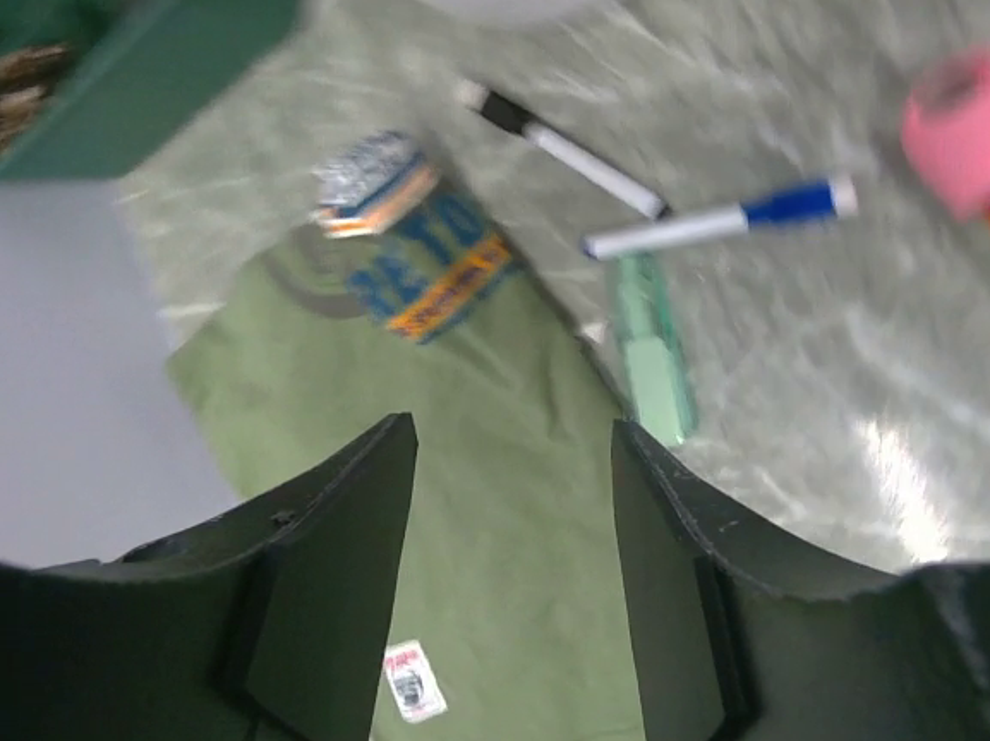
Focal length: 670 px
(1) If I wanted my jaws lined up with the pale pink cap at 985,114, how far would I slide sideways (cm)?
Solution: 13.9cm to the right.
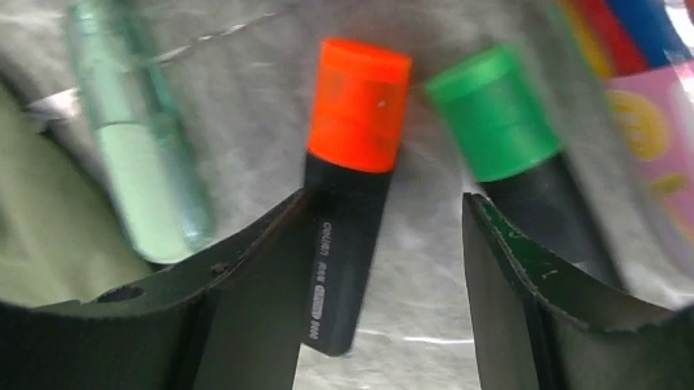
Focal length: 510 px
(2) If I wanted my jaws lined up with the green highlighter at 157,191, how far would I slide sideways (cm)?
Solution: 7.2cm to the left.
